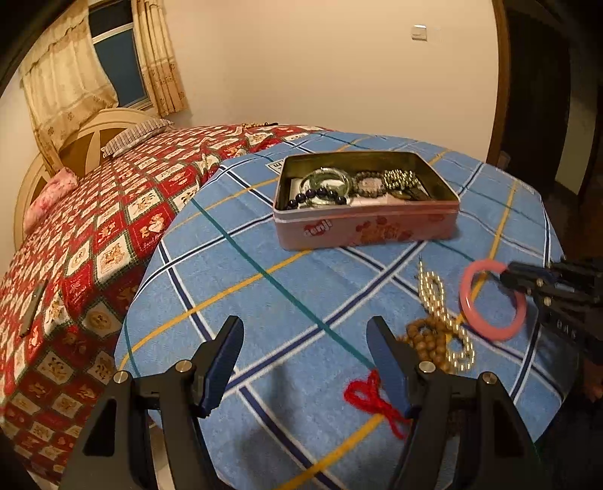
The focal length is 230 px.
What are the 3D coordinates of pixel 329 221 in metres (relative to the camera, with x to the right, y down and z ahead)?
(0.025, -0.037, 0.217)

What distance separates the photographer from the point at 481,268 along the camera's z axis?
0.576 ft

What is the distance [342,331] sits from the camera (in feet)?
0.560

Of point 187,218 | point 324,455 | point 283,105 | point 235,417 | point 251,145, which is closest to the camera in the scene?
point 324,455

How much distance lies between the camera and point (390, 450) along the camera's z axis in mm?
97

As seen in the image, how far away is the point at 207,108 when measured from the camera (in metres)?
1.935

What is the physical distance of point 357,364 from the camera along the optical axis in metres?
0.149

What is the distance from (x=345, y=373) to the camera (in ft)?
0.473

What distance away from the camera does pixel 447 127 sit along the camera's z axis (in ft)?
3.116

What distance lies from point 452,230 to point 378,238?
9.0cm

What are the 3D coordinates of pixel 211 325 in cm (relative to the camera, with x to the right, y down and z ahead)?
(-7.6, 5.5, 17.7)

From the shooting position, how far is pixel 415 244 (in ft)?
0.751

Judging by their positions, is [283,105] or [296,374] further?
[283,105]

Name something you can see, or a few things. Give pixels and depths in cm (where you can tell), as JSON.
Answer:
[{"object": "red tassel", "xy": [375, 396], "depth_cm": 12.1}, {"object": "pink tin", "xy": [365, 226], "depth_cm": 22.1}, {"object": "red patterned cover", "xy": [94, 241]}, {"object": "pearl strand", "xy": [437, 297]}, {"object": "pink bangle", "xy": [490, 328]}, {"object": "dark doorway", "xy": [546, 94]}]

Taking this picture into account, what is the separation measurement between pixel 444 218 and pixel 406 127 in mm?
1266

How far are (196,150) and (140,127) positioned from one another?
4.506 feet

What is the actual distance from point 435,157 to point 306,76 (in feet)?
4.737

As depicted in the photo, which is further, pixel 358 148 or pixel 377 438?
pixel 358 148
